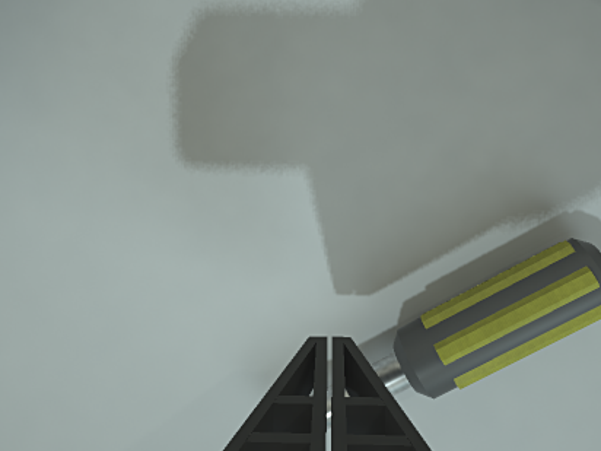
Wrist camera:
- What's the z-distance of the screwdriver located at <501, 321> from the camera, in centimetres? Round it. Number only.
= 14
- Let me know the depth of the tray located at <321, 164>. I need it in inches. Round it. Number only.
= 6
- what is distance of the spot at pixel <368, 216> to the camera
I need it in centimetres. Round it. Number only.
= 15
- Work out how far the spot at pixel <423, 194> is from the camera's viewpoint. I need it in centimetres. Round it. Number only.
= 15
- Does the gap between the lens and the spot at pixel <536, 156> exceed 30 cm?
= no
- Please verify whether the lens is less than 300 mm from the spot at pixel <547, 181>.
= yes
